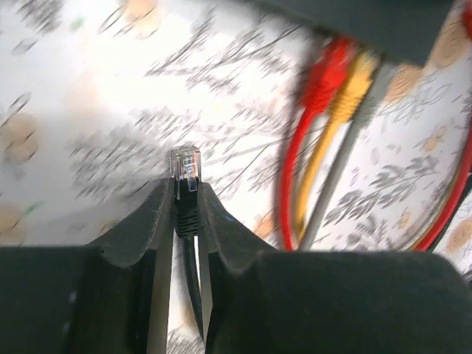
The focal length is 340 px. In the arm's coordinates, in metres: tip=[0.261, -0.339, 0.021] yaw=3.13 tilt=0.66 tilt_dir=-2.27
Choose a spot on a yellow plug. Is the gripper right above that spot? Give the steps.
Yellow plug: at (353, 89)
Going straight down, the gripper lands at: (183, 189)
Gap right in the image ~ 0.079 m
Gap up in the image ~ 0.040 m
Image right, in the arm's axes = (cos(yaw), sin(yaw)) = (cos(3.13), sin(3.13)) = (-1.000, 0.012)
Image up, in the arm's axes = (-sin(yaw), cos(yaw)) = (-0.012, -1.000)
Move = gap right * image right + gap up * image up = 0.079 * (-1.000, 0.012) + 0.040 * (-0.012, -1.000) = (-0.079, -0.039) m
Goal = tip + move = (0.261, -0.339) + (-0.079, -0.039) = (0.182, -0.378) m
Distance to move = sqrt((-0.079)**2 + (-0.039)**2) = 0.088 m
Lined up (within 0.02 m)? 0.088 >= 0.02, so no
